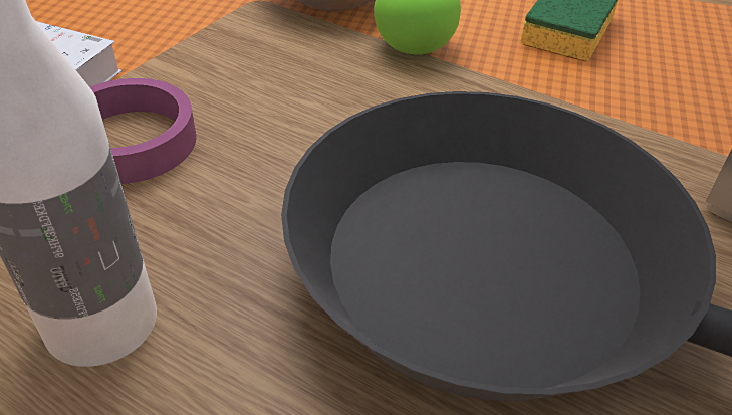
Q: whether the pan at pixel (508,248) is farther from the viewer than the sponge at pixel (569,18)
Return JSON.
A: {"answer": false}
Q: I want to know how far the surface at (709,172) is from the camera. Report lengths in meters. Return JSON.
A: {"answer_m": 0.49}
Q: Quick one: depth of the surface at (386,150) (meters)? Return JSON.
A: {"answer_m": 0.46}
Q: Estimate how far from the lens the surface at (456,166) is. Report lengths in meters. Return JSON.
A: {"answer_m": 0.47}
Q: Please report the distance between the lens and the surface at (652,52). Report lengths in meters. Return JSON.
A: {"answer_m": 0.61}
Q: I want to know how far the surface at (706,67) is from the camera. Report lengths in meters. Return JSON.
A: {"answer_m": 0.59}
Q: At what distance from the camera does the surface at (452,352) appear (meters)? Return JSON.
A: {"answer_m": 0.36}
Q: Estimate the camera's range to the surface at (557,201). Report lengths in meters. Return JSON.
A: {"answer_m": 0.45}
